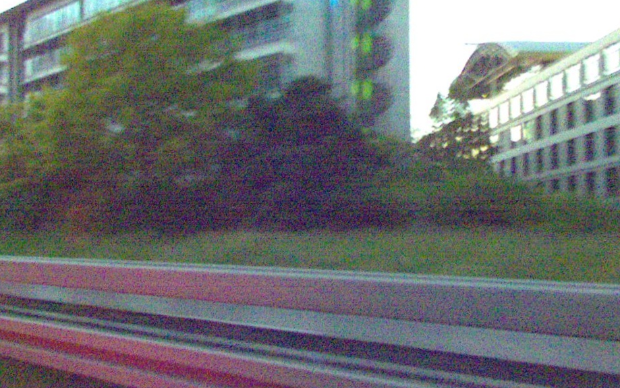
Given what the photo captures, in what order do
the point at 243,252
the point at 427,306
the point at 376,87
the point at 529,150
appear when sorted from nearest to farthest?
1. the point at 427,306
2. the point at 243,252
3. the point at 376,87
4. the point at 529,150

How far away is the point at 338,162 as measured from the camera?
30.2 metres

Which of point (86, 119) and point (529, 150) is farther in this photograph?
point (529, 150)

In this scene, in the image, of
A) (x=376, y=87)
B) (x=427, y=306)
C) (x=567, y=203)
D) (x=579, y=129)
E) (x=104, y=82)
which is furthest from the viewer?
(x=579, y=129)

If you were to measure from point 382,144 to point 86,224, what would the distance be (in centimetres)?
1753

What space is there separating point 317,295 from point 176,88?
17.8m

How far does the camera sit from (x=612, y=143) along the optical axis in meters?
57.8

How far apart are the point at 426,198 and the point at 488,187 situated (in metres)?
3.03

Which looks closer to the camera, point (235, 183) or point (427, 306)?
point (427, 306)

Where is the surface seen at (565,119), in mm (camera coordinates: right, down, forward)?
(24640, -7002, 66265)

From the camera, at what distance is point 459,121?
70.4m

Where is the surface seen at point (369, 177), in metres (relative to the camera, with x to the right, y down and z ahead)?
(3.09, -0.82, 35.40)

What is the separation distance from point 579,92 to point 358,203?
4165 cm

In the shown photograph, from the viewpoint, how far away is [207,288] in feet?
64.8

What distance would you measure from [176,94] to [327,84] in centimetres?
728

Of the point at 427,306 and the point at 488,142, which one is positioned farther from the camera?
the point at 488,142

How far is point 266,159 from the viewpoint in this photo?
101ft

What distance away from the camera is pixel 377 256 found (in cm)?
1864

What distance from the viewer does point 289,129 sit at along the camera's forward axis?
1182 inches

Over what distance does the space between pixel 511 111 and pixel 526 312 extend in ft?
228

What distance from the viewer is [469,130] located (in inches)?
2795

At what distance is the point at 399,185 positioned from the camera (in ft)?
106

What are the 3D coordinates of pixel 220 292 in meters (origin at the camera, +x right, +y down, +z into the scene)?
(-2.41, 2.56, 17.88)
